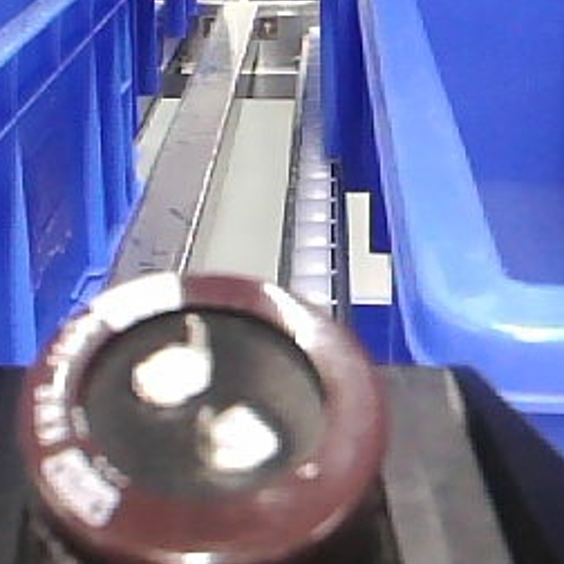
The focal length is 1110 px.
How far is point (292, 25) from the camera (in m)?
1.05
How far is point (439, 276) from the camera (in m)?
0.20
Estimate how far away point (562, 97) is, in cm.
61.8
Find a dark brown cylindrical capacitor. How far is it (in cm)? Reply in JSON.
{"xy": [207, 421], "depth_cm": 8.7}
